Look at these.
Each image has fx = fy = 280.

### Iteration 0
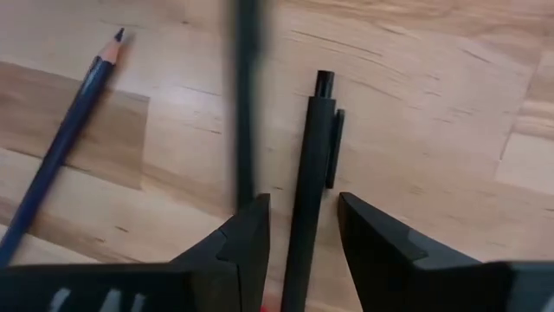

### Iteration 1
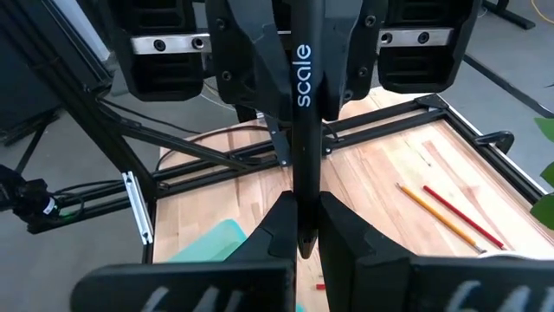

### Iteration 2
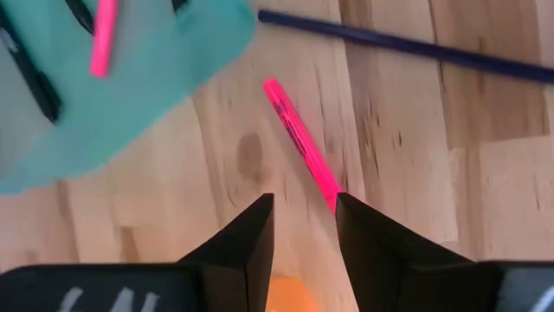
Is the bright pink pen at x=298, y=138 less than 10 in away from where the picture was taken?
yes
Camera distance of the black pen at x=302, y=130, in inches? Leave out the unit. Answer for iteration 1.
3.7
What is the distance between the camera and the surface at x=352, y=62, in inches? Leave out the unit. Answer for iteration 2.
6.1
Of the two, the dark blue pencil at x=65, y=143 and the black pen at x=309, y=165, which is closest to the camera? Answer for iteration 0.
black pen
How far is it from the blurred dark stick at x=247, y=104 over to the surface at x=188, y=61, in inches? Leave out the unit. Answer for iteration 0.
1.2
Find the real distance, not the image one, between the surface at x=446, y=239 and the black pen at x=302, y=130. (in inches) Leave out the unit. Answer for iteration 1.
20.6
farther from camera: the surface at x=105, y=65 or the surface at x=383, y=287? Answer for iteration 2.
surface at x=105, y=65
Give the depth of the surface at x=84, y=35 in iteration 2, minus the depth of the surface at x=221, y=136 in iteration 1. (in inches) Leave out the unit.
-22.6
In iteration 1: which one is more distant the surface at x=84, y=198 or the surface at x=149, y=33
surface at x=84, y=198
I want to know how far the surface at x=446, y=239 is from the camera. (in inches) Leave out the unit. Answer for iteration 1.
19.7
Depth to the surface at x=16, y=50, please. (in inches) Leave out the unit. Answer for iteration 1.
14.8
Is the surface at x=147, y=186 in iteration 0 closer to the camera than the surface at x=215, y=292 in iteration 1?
no
